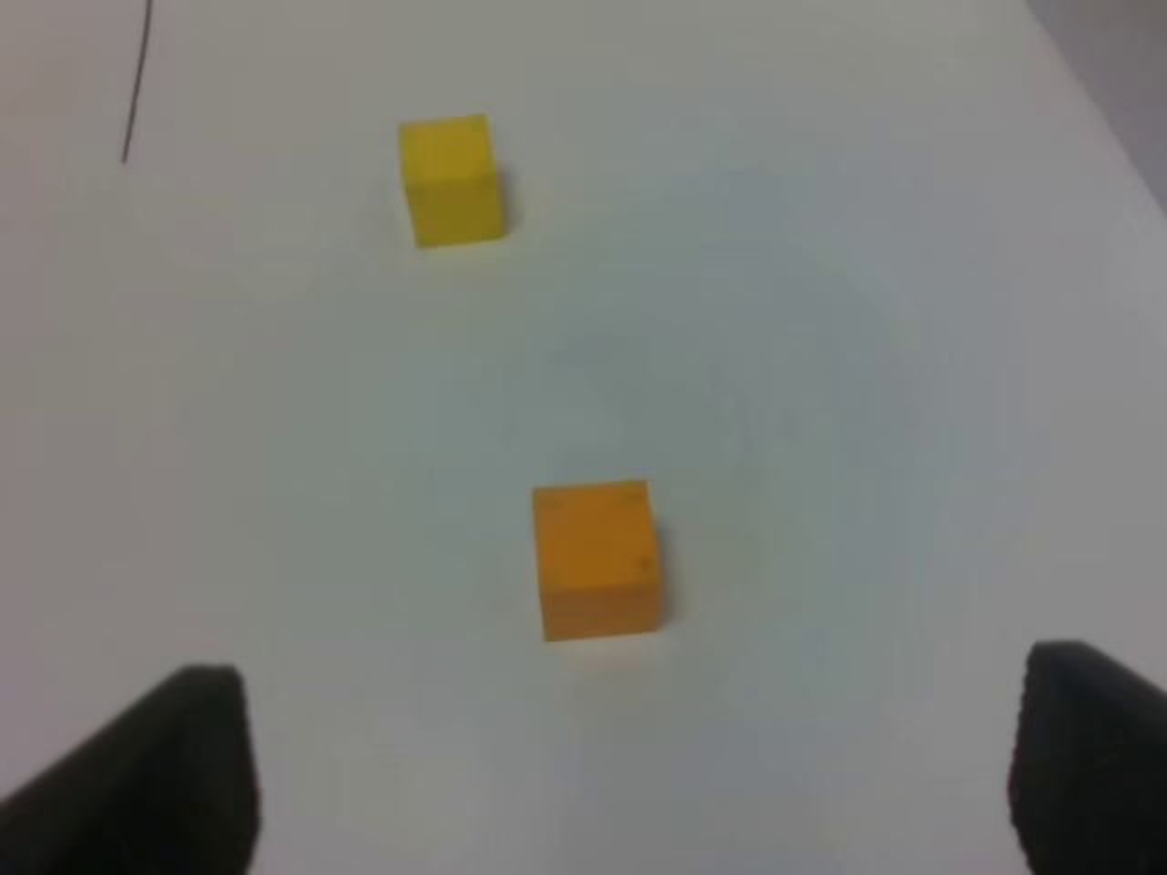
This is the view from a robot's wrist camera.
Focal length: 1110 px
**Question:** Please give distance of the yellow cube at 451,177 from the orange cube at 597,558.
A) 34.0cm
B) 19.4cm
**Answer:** B

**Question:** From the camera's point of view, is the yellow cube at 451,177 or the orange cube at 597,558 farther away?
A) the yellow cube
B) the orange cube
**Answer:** A

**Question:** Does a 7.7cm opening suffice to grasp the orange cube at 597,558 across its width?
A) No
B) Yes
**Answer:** B

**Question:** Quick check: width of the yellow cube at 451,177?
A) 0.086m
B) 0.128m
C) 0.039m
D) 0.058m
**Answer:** C

